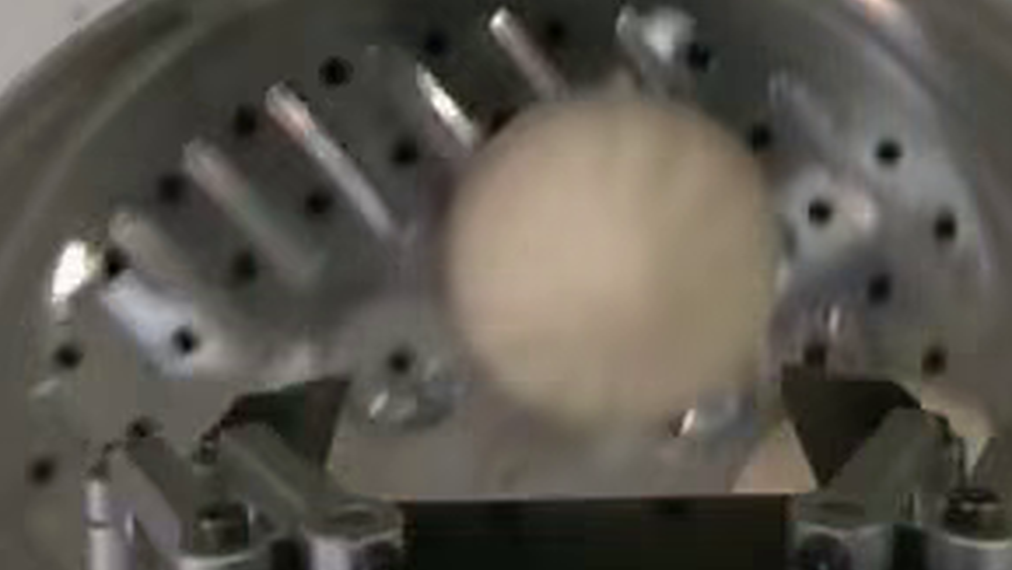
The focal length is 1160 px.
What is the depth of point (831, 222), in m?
0.288
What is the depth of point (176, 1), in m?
0.189
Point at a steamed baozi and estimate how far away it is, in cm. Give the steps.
Position in the image: (611, 257)
Endpoints: (612, 89), (612, 428)
Size in the image = 428 - 89 = 339 px
Real size ≈ 7.4 cm
Depth = focal length * real size / size in the image = 1160 * 7.4 / 339 = 25.3 cm
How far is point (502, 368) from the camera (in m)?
0.250
